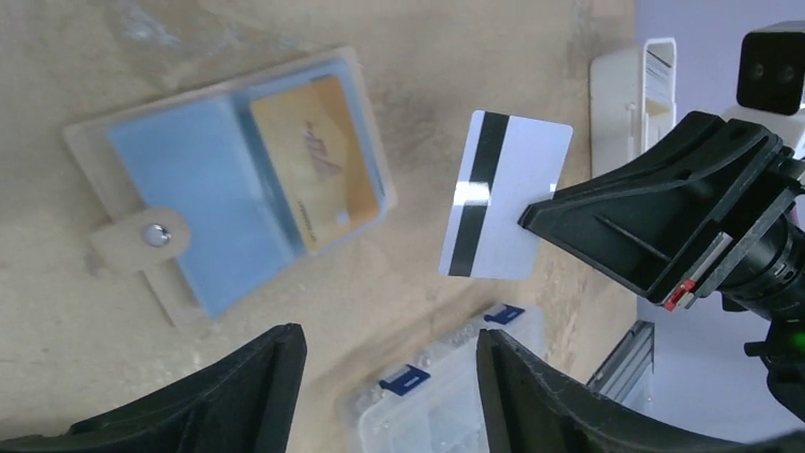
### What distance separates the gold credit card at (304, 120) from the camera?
roughly 248 millimeters

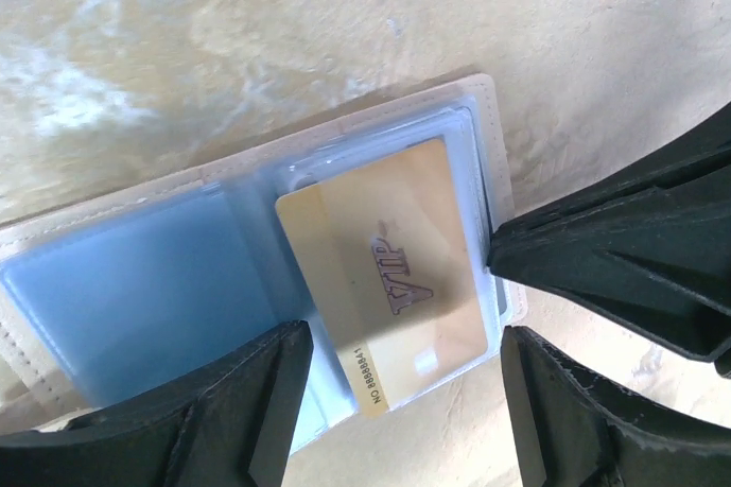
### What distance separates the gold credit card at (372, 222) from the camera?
roughly 140 millimeters

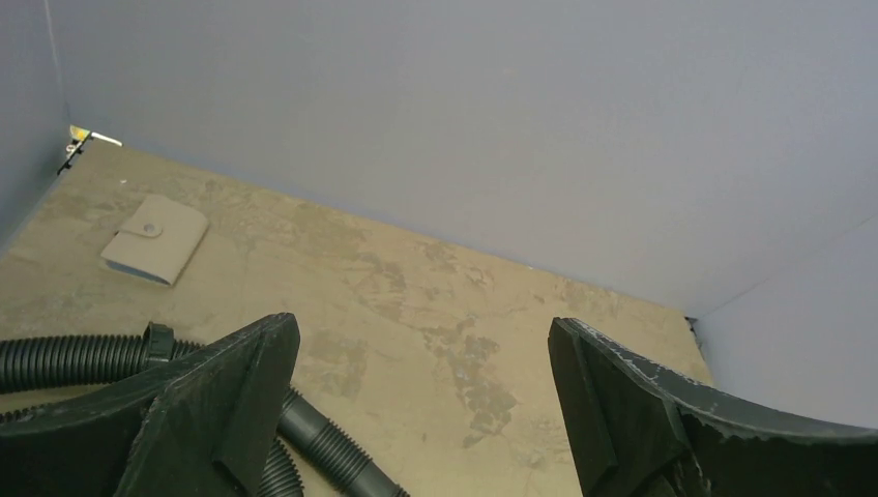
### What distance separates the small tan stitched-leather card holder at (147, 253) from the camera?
roughly 522 millimeters

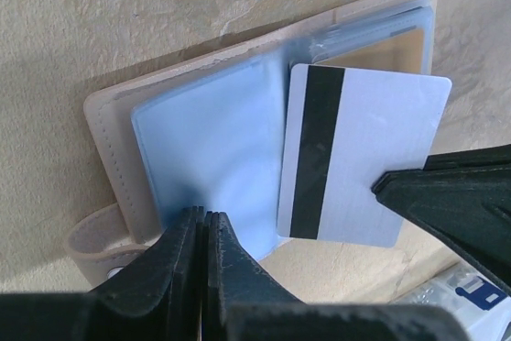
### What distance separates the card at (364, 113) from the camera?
roughly 148 millimeters

